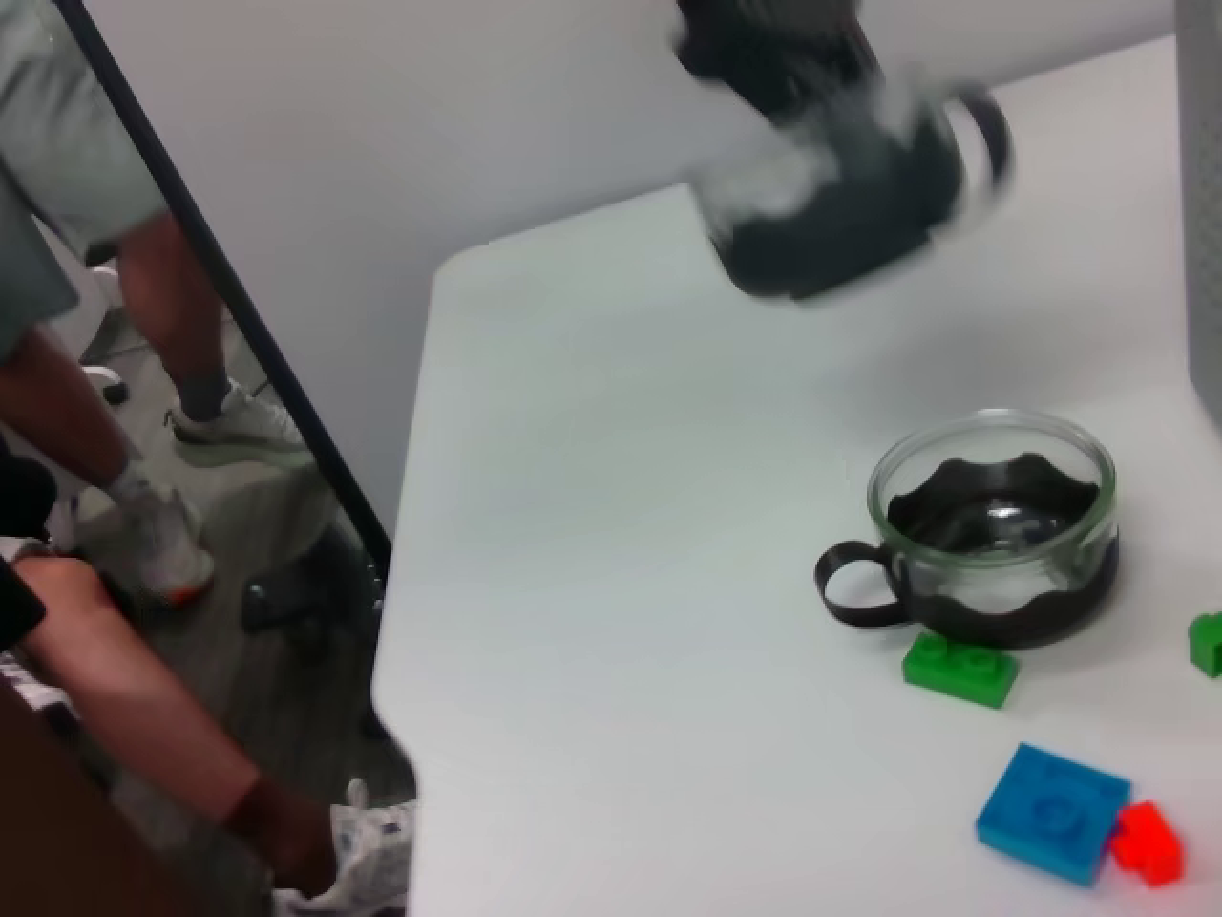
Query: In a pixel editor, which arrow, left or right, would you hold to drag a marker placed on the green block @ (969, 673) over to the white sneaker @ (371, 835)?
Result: left
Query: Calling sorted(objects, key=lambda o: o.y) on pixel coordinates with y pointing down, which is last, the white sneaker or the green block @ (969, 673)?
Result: the white sneaker
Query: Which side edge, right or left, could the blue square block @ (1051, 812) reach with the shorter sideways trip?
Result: right
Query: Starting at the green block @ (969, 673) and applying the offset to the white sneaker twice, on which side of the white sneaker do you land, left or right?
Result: left
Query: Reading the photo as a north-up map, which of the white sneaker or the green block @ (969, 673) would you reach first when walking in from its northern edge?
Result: the green block
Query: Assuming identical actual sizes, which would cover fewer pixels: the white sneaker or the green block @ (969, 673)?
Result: the white sneaker
